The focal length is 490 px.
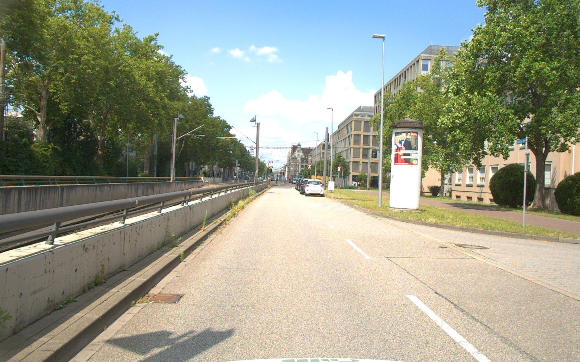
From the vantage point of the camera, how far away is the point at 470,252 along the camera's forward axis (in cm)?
1097

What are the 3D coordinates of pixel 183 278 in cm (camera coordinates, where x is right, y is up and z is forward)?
(-178, -153, 779)

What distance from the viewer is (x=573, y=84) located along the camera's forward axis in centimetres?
3078

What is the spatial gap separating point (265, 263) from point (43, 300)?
4952 mm

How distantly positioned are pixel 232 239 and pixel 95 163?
4951 centimetres

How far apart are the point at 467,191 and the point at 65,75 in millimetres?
45817

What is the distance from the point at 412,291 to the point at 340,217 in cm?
1379

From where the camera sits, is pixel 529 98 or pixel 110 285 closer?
pixel 110 285

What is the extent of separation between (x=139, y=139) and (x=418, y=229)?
6265cm

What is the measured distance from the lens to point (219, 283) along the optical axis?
7422mm

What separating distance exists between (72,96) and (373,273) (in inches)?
1580

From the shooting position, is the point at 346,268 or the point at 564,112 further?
the point at 564,112

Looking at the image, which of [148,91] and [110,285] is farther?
[148,91]

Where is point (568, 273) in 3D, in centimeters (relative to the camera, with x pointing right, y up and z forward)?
(509, -169, 905)

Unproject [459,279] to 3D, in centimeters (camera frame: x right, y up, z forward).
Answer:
(273, -160, 809)

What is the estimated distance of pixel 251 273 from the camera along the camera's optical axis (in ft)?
26.8

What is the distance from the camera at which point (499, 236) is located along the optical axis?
16.6 metres

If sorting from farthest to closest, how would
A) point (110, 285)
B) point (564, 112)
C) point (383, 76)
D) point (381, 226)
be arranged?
point (564, 112)
point (383, 76)
point (381, 226)
point (110, 285)

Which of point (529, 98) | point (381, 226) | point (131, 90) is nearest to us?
point (381, 226)

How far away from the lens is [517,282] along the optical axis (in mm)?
7968

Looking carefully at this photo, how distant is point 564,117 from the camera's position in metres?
27.2

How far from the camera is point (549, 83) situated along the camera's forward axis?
27118mm

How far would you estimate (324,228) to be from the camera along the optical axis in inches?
629
